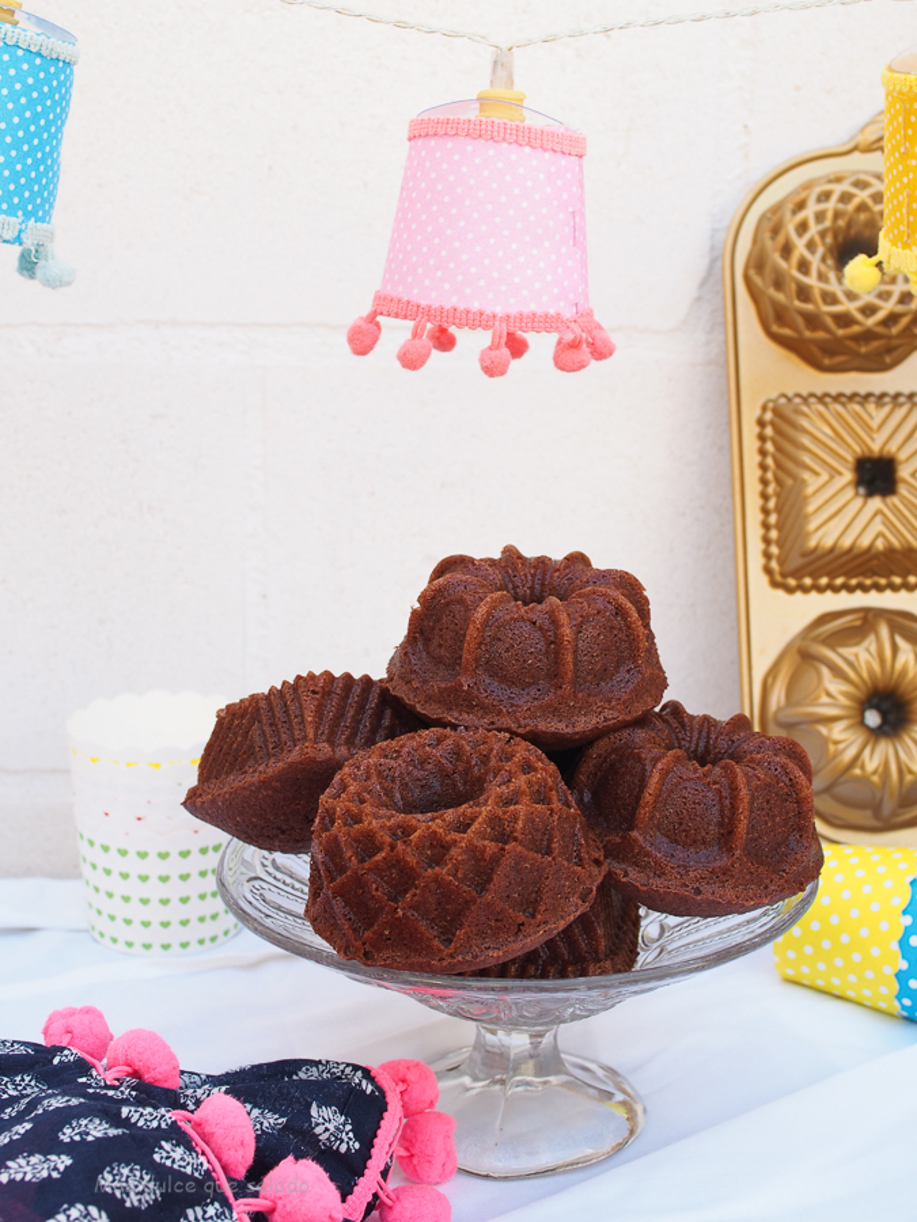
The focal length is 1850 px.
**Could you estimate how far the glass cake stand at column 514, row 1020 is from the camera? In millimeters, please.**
That's 581 millimeters.

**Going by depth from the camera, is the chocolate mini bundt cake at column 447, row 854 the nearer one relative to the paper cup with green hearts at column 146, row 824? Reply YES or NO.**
YES.

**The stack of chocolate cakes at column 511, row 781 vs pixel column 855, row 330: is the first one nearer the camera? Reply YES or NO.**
YES.

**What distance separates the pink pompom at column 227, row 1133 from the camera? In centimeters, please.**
It's about 51.7 centimeters away.

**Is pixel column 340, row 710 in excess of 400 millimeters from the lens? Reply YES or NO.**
YES.

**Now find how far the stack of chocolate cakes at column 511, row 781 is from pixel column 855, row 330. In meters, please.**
Somewhere around 0.320 meters.

